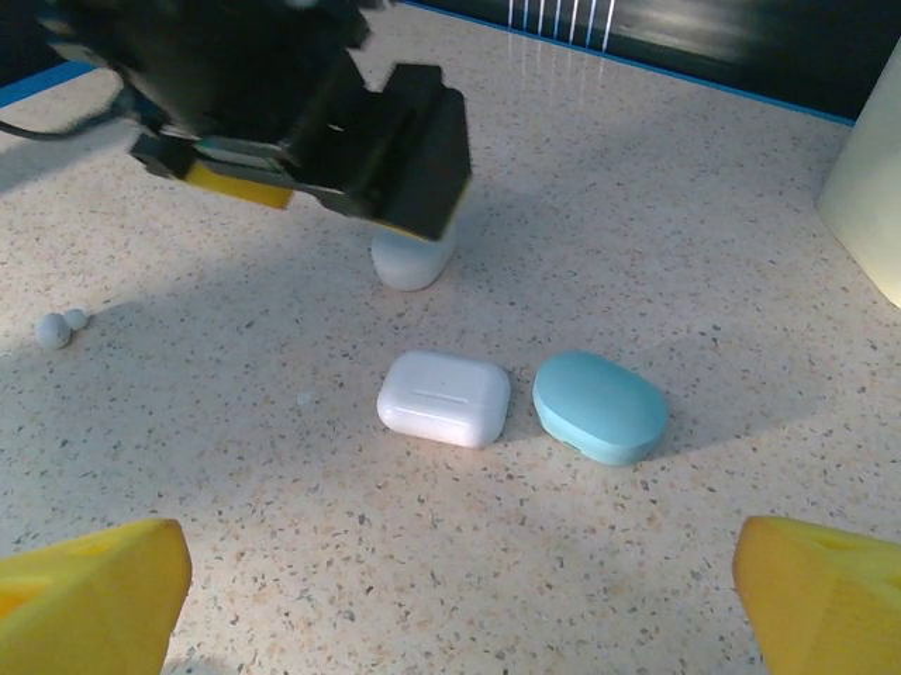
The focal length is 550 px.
the white case @ (444, 398) end-to-end length ... 59 mm
viewer distance to the pale pebble case @ (411, 262) ... 316 mm
the white case @ (444, 398) width ... 41 mm
the teal case @ (600, 407) camera distance ... 237 mm
the teal case @ (600, 407) grasp width ... 59 mm
